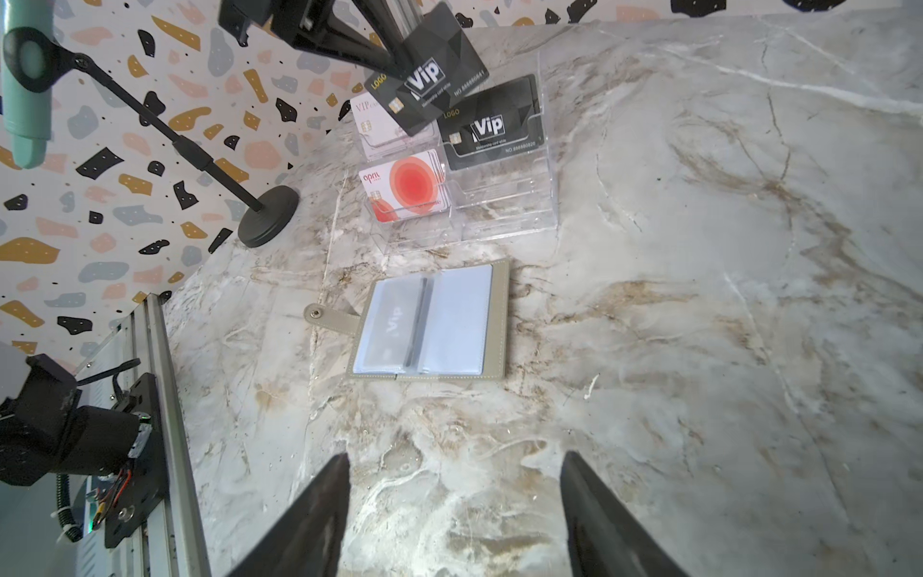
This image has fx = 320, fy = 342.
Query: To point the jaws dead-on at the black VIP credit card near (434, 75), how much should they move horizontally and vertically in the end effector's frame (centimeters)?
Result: Left: 1.7 cm, up: 11.1 cm.
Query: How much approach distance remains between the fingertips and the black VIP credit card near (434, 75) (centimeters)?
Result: 21.0 cm.
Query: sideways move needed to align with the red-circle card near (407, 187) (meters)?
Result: Left: 0.052 m.
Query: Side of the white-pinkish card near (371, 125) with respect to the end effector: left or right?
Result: Left.
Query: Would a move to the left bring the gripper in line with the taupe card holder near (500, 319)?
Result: No.
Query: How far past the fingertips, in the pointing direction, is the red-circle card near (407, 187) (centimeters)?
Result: 28.1 cm.
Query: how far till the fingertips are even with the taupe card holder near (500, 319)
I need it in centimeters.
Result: 16.3 cm.
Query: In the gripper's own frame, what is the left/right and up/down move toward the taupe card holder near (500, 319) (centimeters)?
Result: Right: 3.5 cm, down: 5.2 cm.
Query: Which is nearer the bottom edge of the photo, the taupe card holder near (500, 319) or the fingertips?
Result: The fingertips.
